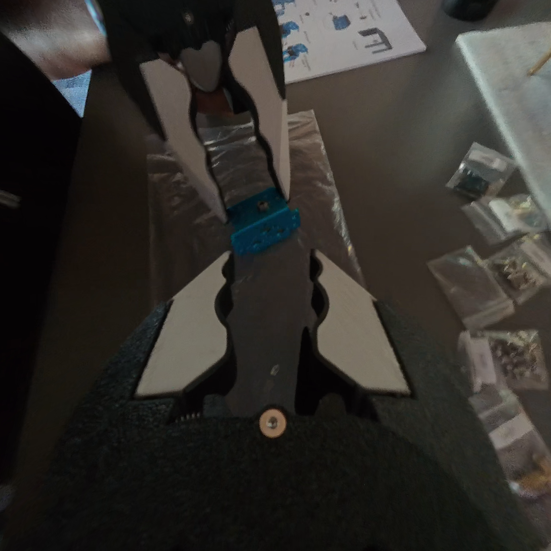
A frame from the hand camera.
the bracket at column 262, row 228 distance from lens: 7.0 inches.
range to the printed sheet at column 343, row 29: 10.7 inches.
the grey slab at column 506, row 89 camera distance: 9.1 inches.
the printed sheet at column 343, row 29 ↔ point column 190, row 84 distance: 10.0 inches.
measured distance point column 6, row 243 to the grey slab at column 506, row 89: 18.4 inches.
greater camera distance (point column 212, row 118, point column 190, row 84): Point column 212, row 118.
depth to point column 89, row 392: 2.4 inches.
